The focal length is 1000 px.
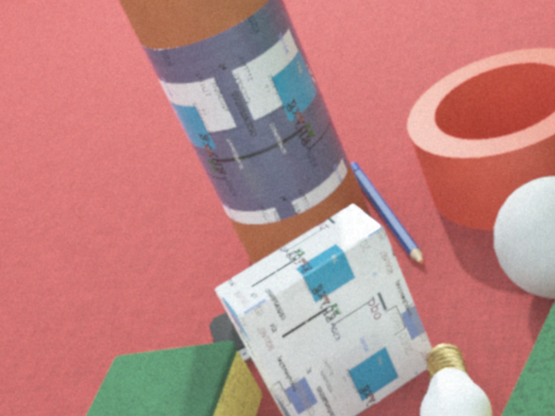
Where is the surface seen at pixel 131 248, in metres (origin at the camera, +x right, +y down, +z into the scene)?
(-0.094, 0.027, 0.655)

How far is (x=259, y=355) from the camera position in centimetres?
41.9

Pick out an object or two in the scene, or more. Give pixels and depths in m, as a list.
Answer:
- box (328,323): 0.427 m
- pencil (387,214): 0.564 m
- bulb (453,403): 0.399 m

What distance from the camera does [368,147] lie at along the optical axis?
647mm

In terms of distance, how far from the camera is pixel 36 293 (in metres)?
0.656

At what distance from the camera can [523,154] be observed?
494 mm

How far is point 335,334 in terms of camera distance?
0.431 metres

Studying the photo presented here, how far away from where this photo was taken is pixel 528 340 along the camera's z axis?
0.451 meters

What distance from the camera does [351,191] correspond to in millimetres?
554

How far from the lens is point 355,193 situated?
560 mm

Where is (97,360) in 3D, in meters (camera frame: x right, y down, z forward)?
(-0.101, 0.086, 0.568)
